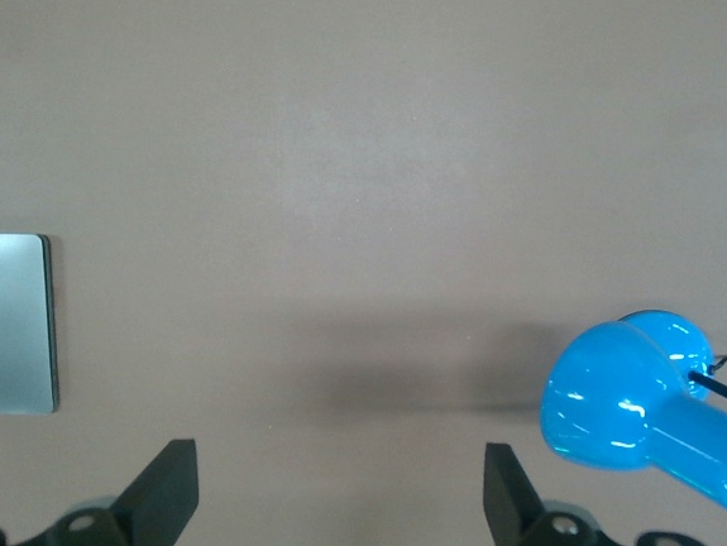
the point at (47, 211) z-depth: 567 millimetres
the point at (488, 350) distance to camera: 565 millimetres
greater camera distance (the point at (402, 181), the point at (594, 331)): The point at (402, 181)
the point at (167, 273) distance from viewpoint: 569 millimetres
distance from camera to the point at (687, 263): 546 millimetres
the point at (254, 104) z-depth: 546 millimetres
